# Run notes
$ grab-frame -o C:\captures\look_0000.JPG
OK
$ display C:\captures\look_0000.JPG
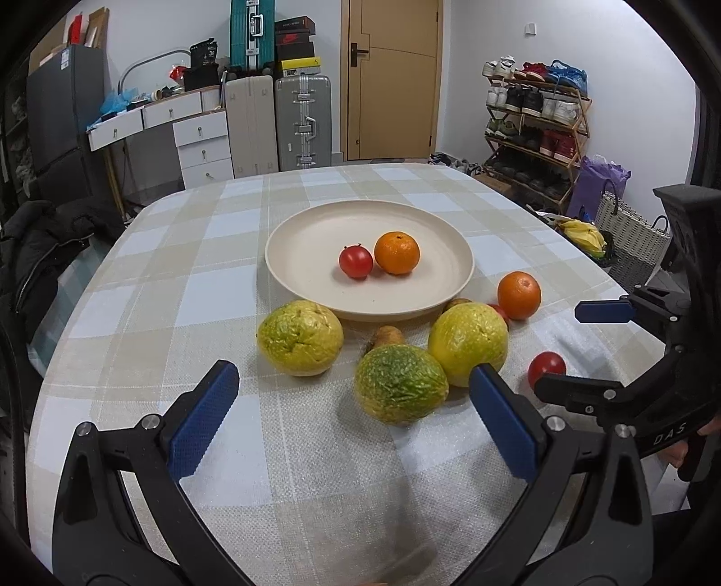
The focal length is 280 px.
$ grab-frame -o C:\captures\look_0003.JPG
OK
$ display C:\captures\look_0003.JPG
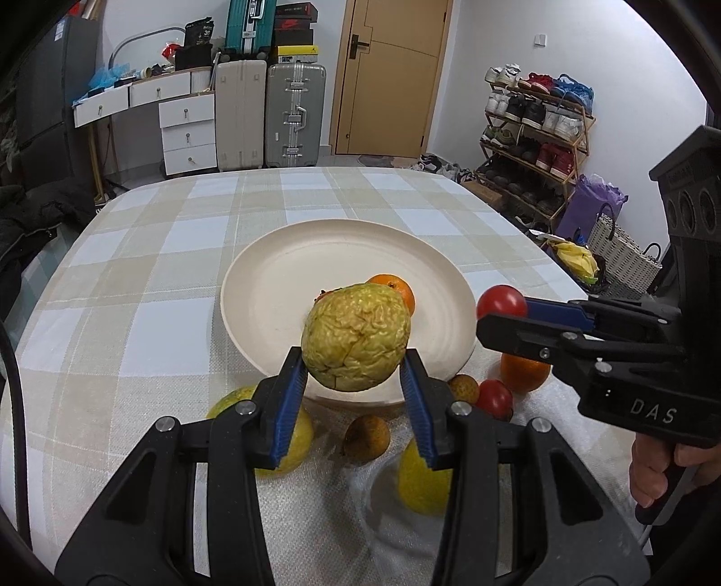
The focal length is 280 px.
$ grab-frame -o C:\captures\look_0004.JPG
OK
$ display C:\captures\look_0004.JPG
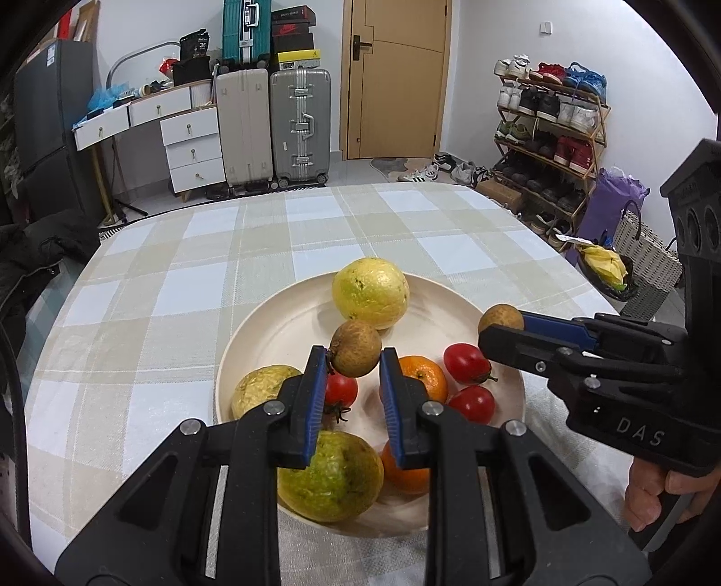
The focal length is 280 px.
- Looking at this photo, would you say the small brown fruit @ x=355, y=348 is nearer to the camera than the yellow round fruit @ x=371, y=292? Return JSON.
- {"estimate": true}
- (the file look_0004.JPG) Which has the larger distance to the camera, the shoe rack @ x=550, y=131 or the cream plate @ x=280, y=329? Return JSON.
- {"estimate": "shoe rack"}
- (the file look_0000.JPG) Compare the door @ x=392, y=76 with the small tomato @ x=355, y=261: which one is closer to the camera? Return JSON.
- {"estimate": "small tomato"}
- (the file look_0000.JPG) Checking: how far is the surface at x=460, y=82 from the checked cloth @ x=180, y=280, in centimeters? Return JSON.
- {"estimate_cm": 333.5}
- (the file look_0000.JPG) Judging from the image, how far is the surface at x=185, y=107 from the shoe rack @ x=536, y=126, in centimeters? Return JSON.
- {"estimate_cm": 272.7}
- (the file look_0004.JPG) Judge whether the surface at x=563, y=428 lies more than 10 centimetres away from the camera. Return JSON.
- {"estimate": true}
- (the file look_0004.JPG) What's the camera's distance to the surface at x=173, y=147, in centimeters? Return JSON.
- {"estimate_cm": 171.8}
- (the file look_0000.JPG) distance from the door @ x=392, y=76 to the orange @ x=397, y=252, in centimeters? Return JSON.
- {"estimate_cm": 311.2}
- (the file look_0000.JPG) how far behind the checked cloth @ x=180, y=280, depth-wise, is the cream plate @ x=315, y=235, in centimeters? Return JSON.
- {"estimate_cm": 7.1}
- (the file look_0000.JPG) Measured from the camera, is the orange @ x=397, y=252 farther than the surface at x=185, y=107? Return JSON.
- {"estimate": false}
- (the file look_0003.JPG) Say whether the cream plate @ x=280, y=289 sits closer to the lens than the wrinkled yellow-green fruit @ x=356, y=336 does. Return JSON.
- {"estimate": false}
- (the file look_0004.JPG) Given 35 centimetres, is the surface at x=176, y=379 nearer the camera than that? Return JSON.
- {"estimate": true}
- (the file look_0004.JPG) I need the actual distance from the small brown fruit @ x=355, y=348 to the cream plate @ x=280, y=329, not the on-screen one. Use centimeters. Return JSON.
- {"estimate_cm": 12.8}
